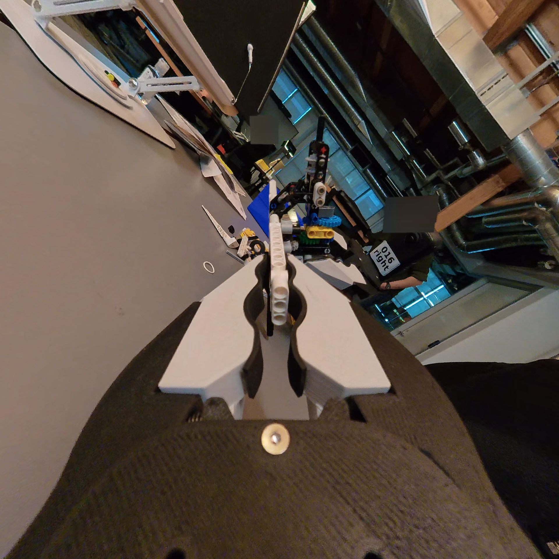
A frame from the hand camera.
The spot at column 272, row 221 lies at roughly 17.0 cm from the camera.
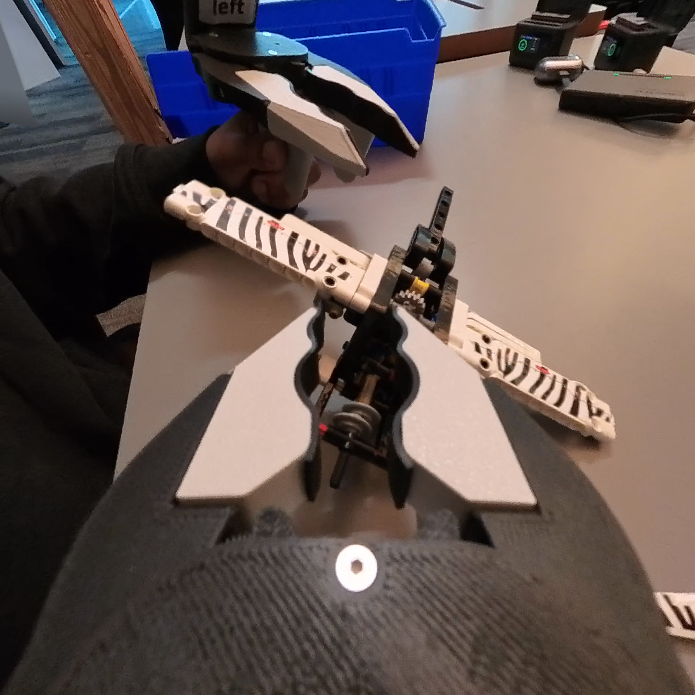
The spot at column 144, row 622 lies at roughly 4.6 cm from the camera.
